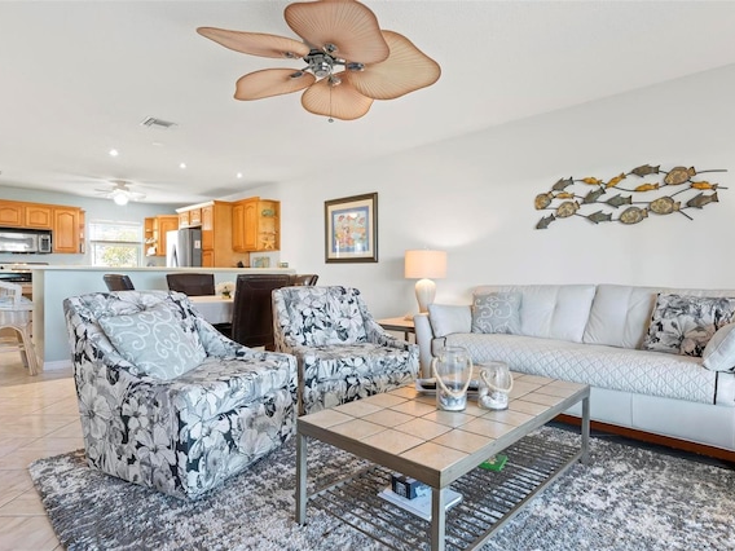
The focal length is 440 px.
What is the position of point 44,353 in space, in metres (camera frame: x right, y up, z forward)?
(-3.21, -0.78, 4.39)

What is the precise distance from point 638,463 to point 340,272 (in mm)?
4060

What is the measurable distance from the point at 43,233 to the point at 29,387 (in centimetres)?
448

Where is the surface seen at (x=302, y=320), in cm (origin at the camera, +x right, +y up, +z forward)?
(-46, -31, 306)

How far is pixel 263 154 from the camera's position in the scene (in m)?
4.98

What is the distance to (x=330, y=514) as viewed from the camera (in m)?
1.52

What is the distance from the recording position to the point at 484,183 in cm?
417

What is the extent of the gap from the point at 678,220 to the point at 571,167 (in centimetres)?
90

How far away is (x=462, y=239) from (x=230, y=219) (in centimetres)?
430

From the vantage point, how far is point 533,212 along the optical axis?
3832 millimetres

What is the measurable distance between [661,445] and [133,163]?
579 centimetres

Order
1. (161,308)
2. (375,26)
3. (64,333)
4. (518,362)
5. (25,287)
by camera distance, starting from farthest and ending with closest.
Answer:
(25,287), (64,333), (518,362), (161,308), (375,26)

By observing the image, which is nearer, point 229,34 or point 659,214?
point 229,34

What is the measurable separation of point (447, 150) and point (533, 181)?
101cm

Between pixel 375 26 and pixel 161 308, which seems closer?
pixel 375 26

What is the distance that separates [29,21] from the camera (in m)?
2.36

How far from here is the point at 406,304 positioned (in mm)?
4892

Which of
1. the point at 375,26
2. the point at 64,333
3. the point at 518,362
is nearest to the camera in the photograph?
the point at 375,26

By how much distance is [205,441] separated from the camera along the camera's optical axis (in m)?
1.82

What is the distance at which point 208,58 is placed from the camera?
275 centimetres

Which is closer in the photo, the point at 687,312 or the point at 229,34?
the point at 229,34

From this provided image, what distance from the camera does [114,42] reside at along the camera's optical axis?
255 cm

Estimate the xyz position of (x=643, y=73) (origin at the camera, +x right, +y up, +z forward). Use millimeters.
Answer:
(1907, 1397, 2979)
